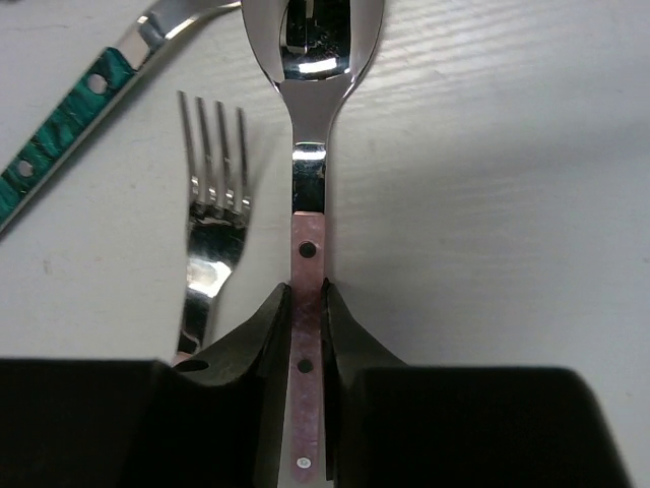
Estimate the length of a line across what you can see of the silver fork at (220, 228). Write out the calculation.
Real size ~ 2.3 cm
Edge pixels: (188, 227), (247, 229)
Size in pixels = sqrt((247 - 188)**2 + (229 - 227)**2) = 59 px
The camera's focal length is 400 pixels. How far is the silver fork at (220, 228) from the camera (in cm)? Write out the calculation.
Depth = focal length * real size / size in pixels = 400 * 2.3 / 59 = 15.6 cm
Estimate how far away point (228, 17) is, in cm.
13.0
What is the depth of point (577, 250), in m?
0.131
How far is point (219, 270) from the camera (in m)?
0.153
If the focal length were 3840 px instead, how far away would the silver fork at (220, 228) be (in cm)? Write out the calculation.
Depth = focal length * real size / size in pixels = 3840 * 2.3 / 59 = 149.7 cm
